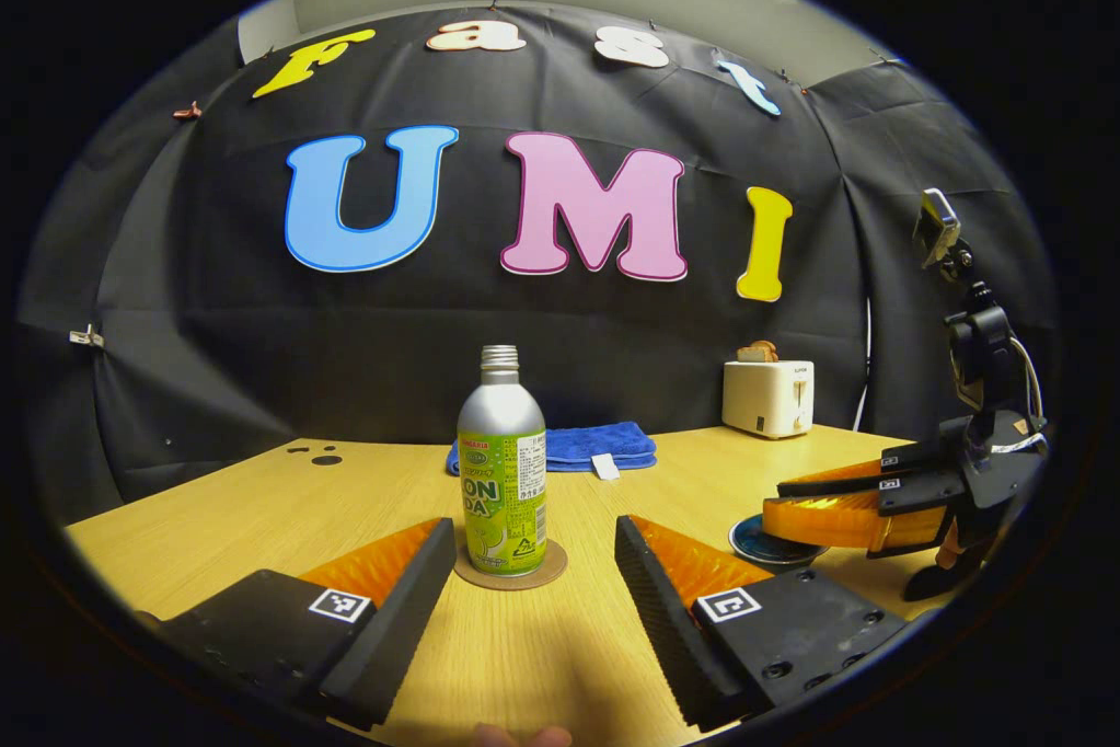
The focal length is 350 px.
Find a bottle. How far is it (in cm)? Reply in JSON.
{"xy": [499, 416], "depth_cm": 22.2}
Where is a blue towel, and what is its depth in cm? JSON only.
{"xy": [621, 440], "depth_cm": 53.7}
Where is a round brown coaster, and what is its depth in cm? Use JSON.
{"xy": [499, 583], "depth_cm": 21.4}
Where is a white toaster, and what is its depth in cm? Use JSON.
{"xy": [768, 389], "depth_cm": 57.9}
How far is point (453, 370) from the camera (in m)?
0.605
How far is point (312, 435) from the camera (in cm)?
57.6
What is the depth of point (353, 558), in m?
0.093
